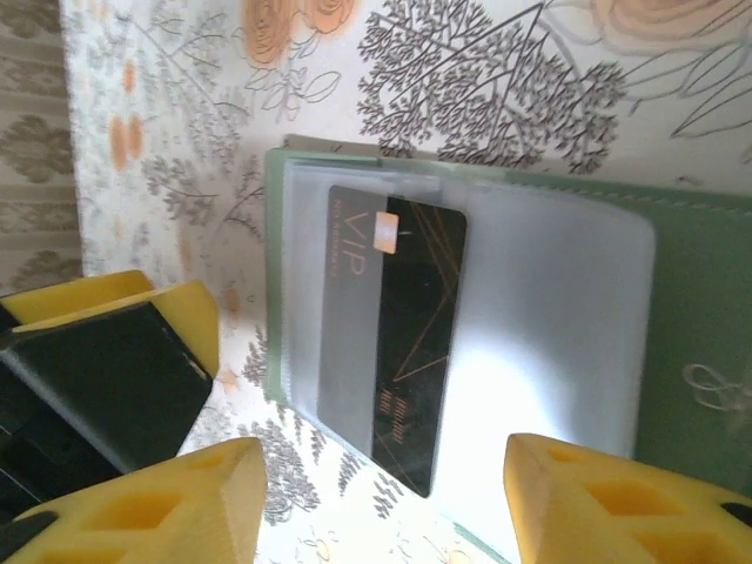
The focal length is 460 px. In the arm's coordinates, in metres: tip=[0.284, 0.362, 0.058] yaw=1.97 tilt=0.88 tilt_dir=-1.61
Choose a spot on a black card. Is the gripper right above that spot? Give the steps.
Black card: pixel (405, 341)
Spot straight below the gripper: (480, 412)
Gap right in the picture ≈ -0.025 m
Gap up in the picture ≈ 0.015 m
Picture right, in the arm's axes = (cos(yaw), sin(yaw)) = (cos(1.97), sin(1.97)) = (-0.389, 0.921)
Picture up, in the arm's axes = (-sin(yaw), cos(yaw)) = (-0.921, -0.389)
Move = gap right · picture right + gap up · picture up = -0.025 · (-0.389, 0.921) + 0.015 · (-0.921, -0.389) = (-0.004, -0.029) m
Goal = tip + move = (0.284, 0.362) + (-0.004, -0.029) = (0.280, 0.333) m
Distance to move = √((-0.004)² + (-0.029)²) = 0.029 m
Lined up (within 0.02 m)? 0.029 ≥ 0.02, so no
